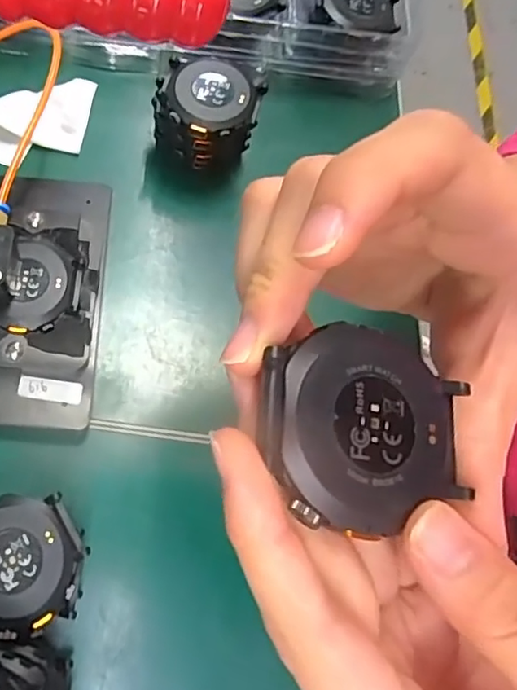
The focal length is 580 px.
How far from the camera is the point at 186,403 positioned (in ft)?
0.982

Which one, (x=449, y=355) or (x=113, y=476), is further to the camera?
(x=113, y=476)

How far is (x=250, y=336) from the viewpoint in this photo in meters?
0.145

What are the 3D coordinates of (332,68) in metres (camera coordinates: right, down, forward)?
(0.041, -0.177, 0.367)

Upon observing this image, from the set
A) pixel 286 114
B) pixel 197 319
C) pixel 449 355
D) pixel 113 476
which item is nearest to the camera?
pixel 449 355

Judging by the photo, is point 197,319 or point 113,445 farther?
point 197,319

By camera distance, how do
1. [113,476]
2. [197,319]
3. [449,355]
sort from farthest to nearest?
[197,319]
[113,476]
[449,355]

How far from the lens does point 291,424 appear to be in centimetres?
14.2

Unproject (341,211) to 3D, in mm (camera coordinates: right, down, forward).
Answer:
(14, -28, 120)

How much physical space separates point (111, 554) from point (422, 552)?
6.74 inches

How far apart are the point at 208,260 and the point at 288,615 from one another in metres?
0.232

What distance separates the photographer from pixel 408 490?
15.0 cm

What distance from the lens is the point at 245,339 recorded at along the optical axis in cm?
14.5

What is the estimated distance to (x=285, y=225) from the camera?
0.142 meters

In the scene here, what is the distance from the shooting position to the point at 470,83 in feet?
4.953

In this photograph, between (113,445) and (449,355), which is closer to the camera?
(449,355)

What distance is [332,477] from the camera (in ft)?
0.465

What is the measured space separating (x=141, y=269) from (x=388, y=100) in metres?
0.208

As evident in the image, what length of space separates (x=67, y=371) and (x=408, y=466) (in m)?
0.170

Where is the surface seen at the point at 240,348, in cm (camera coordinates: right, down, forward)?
(-0.7, 0.0, 14.5)

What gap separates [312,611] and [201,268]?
0.745 ft

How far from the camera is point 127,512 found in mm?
279

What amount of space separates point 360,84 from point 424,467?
0.303 meters
